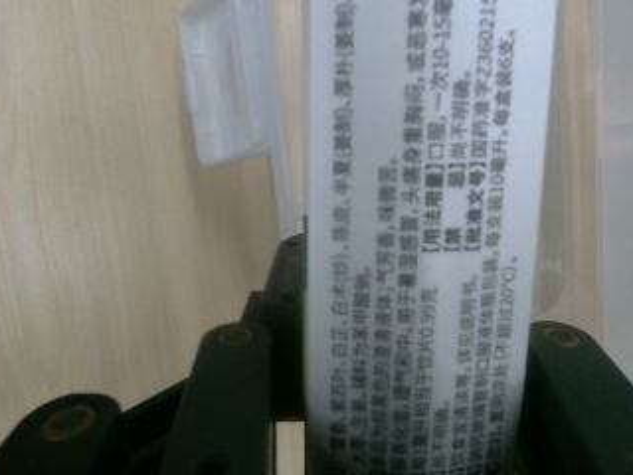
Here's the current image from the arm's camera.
Input: Which of the spot at (70, 111) and the spot at (384, 307) is at the greater distance from the camera?
Output: I'd go with the spot at (70, 111).
Input: camera to the spot at (155, 345) longer than camera to the spot at (626, 452)? Yes or no?
Output: yes
Input: how far away is the spot at (32, 347) from the camera in this shot
Answer in cm. A rough figure will do.
Output: About 26 centimeters.
Input: Let me know the depth of the spot at (192, 284). Answer in cm. A rough figure will do.
Output: About 26 centimeters from the camera.
Input: Distance of the spot at (127, 24) from the lens, in cm? A rough figure will do.
Output: It's about 24 centimeters away.
Input: Find the distance between the spot at (626, 452) and the spot at (155, 345). Answer in cm. A rough figure will do.
Output: Straight line: 26 centimeters.
Input: Could you tell me how far apart the spot at (192, 284) and the spot at (70, 111) really are, in cm? A rough figure will do.
Output: Estimated: 12 centimeters.
